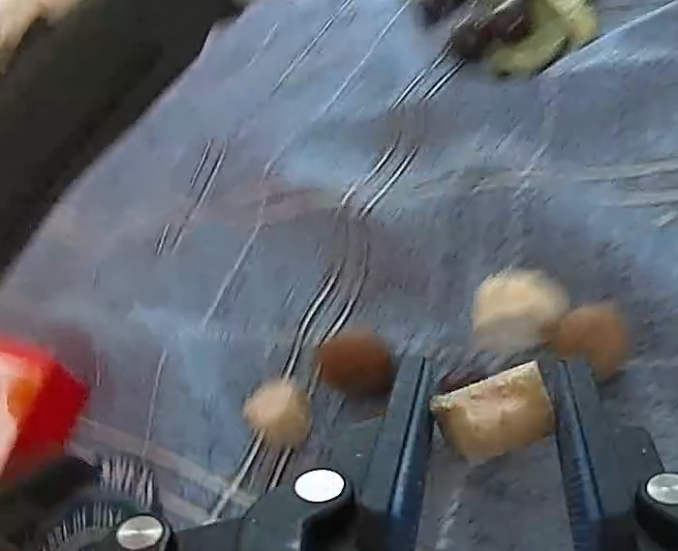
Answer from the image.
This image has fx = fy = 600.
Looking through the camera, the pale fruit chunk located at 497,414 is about 0.11 m away.
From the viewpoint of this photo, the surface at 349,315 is 0.23 m away.
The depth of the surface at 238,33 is 0.58 m.
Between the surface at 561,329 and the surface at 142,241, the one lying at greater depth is the surface at 142,241.
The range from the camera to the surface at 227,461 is 0.22 m.
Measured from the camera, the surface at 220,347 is 0.26 m away.
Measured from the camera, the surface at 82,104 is 1.13 m away.
